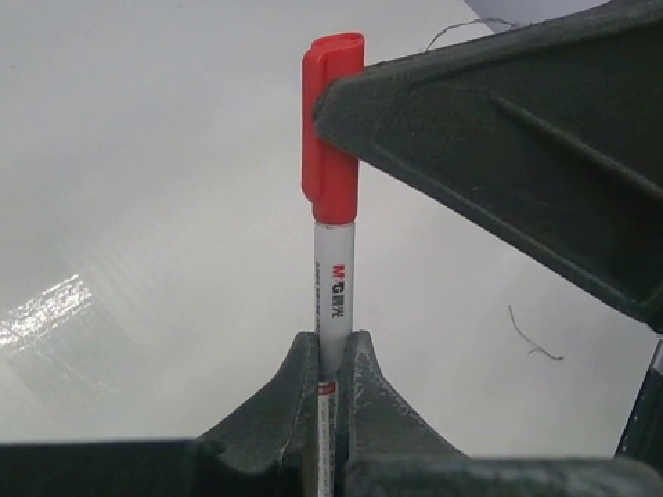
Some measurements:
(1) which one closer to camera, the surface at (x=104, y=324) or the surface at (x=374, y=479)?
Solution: The surface at (x=374, y=479).
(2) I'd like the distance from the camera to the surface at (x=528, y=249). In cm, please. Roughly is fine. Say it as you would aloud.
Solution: Eleven centimetres.
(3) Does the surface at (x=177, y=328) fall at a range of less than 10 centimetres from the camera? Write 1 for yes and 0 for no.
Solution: 0
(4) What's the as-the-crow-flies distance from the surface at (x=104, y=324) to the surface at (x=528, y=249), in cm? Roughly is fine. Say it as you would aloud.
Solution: Twenty-two centimetres.
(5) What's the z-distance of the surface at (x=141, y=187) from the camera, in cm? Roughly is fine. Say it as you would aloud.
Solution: Thirty-two centimetres.
